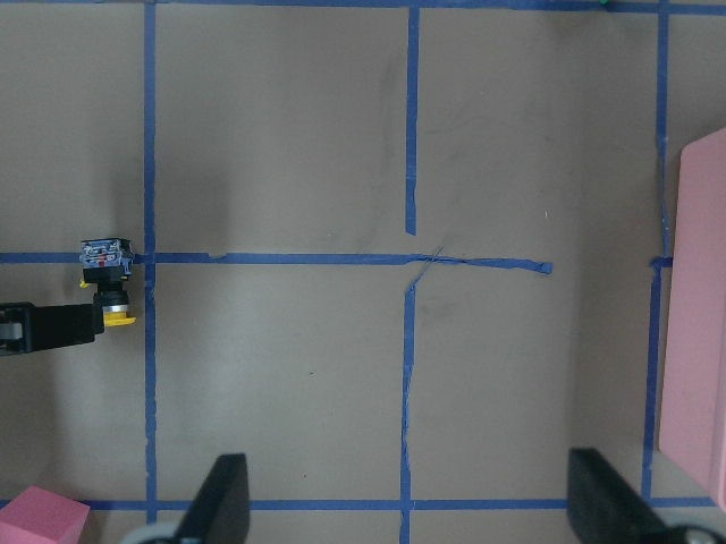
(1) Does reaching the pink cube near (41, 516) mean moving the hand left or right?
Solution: Left!
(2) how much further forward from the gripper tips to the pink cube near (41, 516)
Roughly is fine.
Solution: The pink cube near (41, 516) is 11in ahead.
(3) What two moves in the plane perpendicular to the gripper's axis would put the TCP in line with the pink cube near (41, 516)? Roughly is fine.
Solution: Move 12in to the left and 7in down.
